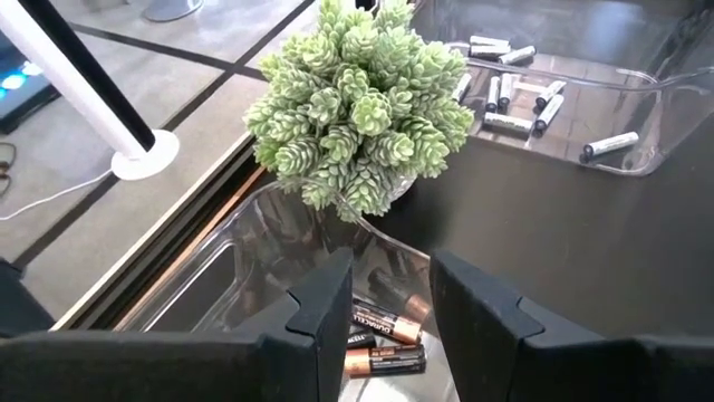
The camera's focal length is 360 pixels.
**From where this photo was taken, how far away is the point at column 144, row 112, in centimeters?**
173.1 centimeters

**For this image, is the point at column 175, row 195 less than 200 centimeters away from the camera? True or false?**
True

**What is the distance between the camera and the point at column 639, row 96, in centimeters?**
34.1 centimeters

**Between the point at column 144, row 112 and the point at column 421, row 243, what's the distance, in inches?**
73.9 inches

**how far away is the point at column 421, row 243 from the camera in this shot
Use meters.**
0.278 meters

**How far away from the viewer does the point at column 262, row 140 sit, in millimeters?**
234 millimeters

